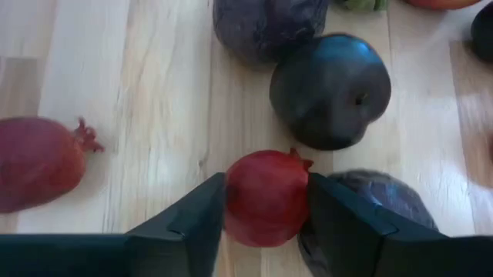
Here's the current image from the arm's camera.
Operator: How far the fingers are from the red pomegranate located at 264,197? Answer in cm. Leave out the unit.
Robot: 0.7
